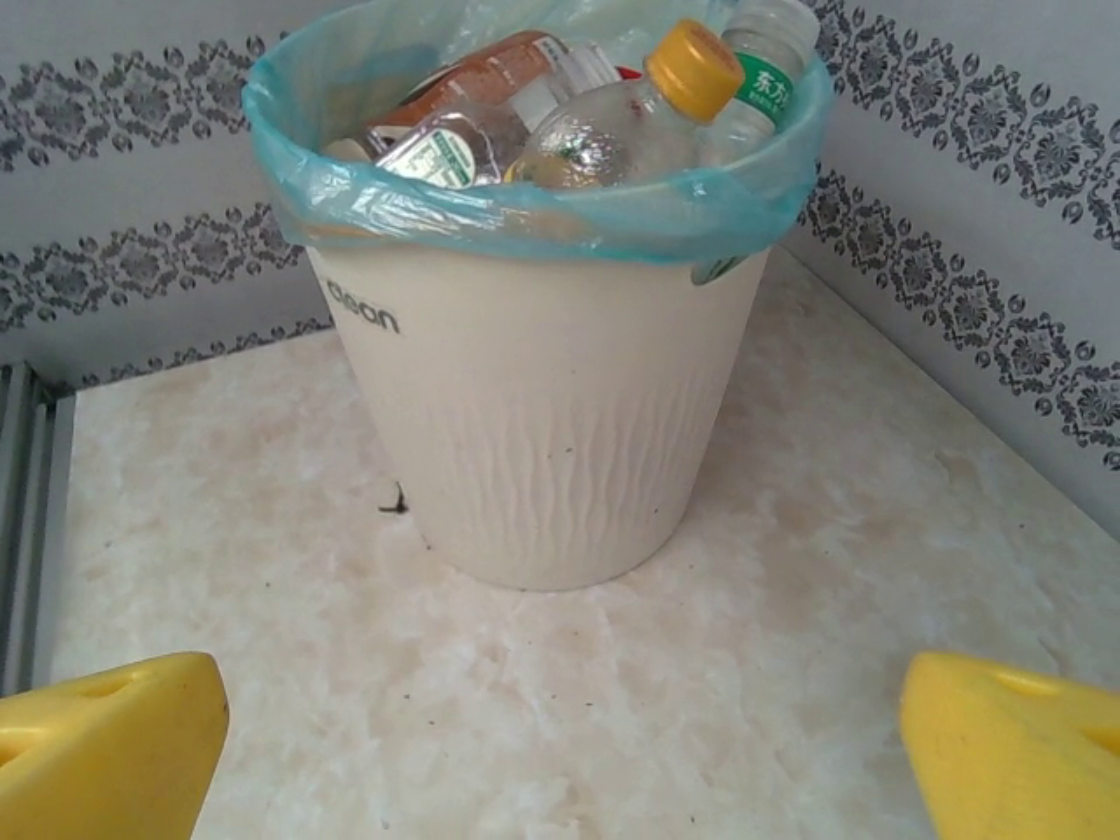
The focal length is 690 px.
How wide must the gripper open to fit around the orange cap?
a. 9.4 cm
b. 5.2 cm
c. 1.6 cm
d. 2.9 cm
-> d. 2.9 cm
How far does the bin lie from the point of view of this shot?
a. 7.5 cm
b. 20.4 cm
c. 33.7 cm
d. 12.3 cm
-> c. 33.7 cm
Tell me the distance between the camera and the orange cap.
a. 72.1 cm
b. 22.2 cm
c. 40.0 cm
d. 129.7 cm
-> b. 22.2 cm
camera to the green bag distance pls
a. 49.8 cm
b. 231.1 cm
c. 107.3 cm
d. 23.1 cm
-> d. 23.1 cm
